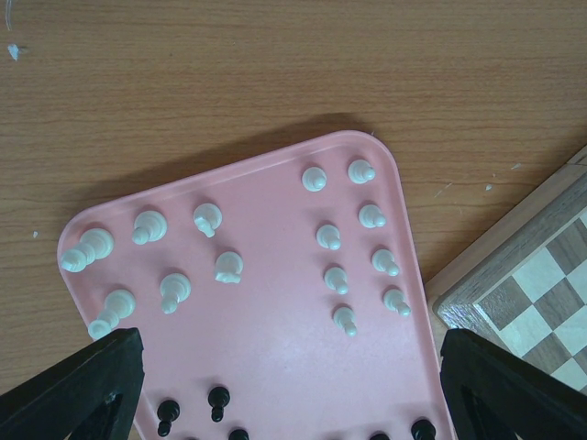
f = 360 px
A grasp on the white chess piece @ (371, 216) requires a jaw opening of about 0.7 inches.
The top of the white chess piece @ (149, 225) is 1.4 inches above the tabletop.
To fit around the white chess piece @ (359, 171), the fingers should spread 0.6 inches.
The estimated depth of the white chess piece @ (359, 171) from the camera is 9.1 inches.
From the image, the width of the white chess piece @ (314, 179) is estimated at 0.6 inches.
